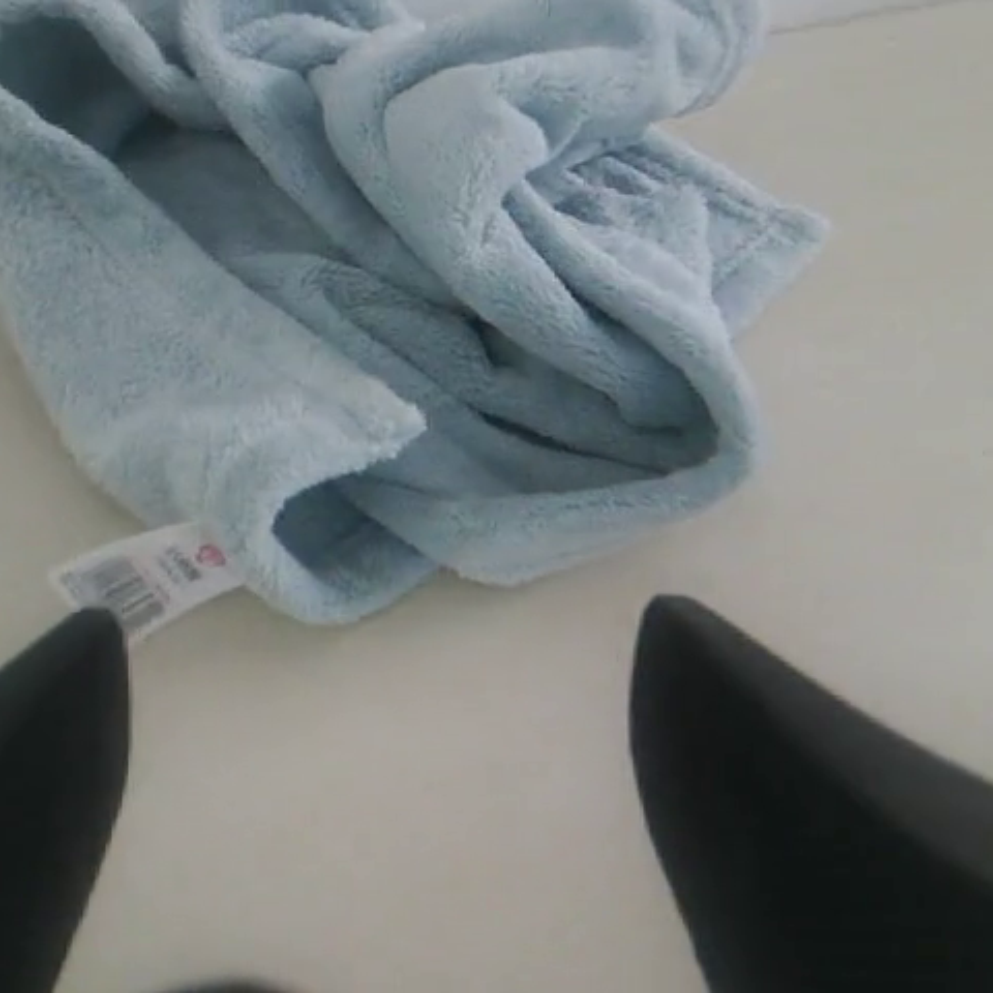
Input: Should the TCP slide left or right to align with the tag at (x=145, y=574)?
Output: left
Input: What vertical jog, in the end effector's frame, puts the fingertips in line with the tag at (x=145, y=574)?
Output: Down by 5.5 centimeters.
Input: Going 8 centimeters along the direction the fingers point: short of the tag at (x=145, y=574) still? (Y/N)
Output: Y.
